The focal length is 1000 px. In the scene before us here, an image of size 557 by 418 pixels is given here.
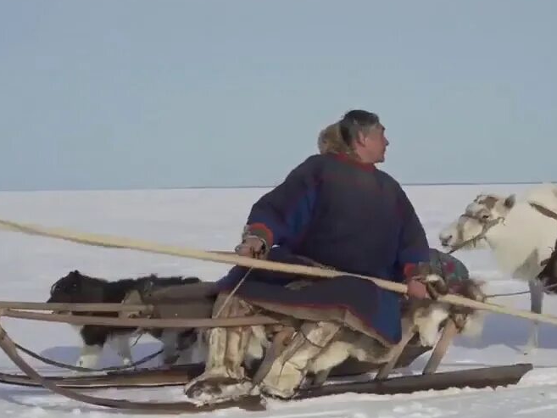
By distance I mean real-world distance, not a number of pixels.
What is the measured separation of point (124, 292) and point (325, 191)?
91.8 inches

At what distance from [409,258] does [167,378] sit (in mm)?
1803

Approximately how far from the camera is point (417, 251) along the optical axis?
6.19m

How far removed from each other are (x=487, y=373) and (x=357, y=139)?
1829mm

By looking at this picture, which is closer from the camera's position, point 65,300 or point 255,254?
point 255,254

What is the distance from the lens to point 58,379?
21.8ft

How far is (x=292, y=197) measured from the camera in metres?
5.84

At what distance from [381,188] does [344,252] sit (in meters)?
0.44

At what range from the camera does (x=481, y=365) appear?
793 cm

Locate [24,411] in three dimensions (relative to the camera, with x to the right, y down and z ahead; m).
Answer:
(-1.51, 1.21, 6.15)

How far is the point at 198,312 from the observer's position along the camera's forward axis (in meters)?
6.21

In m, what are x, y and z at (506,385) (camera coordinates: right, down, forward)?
(1.51, 1.17, 6.53)

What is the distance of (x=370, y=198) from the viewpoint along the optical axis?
5.98m

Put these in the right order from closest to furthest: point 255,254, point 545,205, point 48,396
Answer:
point 255,254
point 48,396
point 545,205

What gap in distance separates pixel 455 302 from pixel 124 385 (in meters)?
2.21

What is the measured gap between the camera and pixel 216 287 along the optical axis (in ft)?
20.5

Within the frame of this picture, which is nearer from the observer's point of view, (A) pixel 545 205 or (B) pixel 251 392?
(B) pixel 251 392

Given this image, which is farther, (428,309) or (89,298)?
(89,298)

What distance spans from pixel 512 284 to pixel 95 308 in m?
10.1

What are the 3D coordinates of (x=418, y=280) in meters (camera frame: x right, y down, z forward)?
(0.84, 0.43, 6.00)

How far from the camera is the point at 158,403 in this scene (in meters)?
5.90

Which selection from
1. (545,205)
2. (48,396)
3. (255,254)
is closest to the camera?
(255,254)

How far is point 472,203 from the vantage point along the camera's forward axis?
10.1 metres
